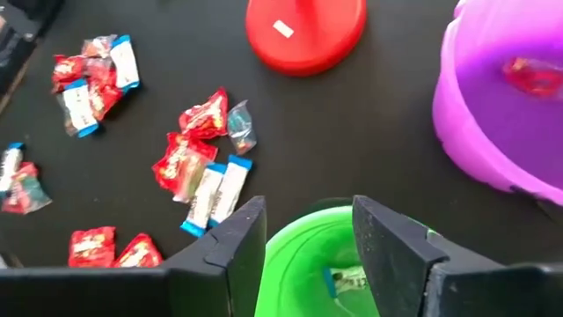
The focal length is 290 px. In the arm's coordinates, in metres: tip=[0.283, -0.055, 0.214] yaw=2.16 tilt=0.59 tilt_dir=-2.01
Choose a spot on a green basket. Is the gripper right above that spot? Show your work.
Green basket: pixel (296, 278)
Where the gripper would land: (363, 203)
Gap right in the image ≈ -0.062 m
Gap up in the image ≈ -0.073 m
Image right, in the arm's axes = (cos(yaw), sin(yaw)) = (cos(2.16), sin(2.16)) = (-0.556, 0.831)
Image up, in the arm's axes = (-sin(yaw), cos(yaw)) = (-0.831, -0.556)
Move = gap right × image right + gap up × image up = -0.062 × (-0.556, 0.831) + (-0.073) × (-0.831, -0.556) = (0.095, -0.011) m
New position = tip + move = (0.283, -0.055) + (0.095, -0.011) = (0.378, -0.066) m
Distance to move = √(0.095² + (-0.011)²) = 0.096 m
Lined up (within 0.02 m)? 0.096 ≥ 0.02, so no
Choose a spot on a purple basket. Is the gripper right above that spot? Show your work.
Purple basket: pixel (497, 123)
Where the gripper would land: (363, 203)
Gap right in the image ≈ 0.135 m
Gap up in the image ≈ 0.079 m
Image right, in the arm's axes = (cos(yaw), sin(yaw)) = (cos(2.16), sin(2.16)) = (-0.556, 0.831)
Image up, in the arm's axes = (-sin(yaw), cos(yaw)) = (-0.831, -0.556)
Move = gap right × image right + gap up × image up = 0.135 × (-0.556, 0.831) + 0.079 × (-0.831, -0.556) = (-0.141, 0.068) m
New position = tip + move = (0.283, -0.055) + (-0.141, 0.068) = (0.142, 0.013) m
Distance to move = √((-0.141)² + 0.068²) = 0.157 m
Lined up (within 0.02 m)? 0.157 ≥ 0.02, so no
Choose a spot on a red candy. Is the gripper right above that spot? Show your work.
Red candy: pixel (92, 245)
Where the gripper would land: (363, 203)
Gap right in the image ≈ -0.380 m
Gap up in the image ≈ -0.063 m
Image right, in the arm's axes = (cos(yaw), sin(yaw)) = (cos(2.16), sin(2.16)) = (-0.556, 0.831)
Image up, in the arm's axes = (-sin(yaw), cos(yaw)) = (-0.831, -0.556)
Move = gap right × image right + gap up × image up = -0.380 × (-0.556, 0.831) + (-0.063) × (-0.831, -0.556) = (0.264, -0.281) m
New position = tip + move = (0.283, -0.055) + (0.264, -0.281) = (0.547, -0.336) m
Distance to move = √(0.264² + (-0.281)²) = 0.386 m
Lined up (within 0.02 m)? 0.386 ≥ 0.02, so no
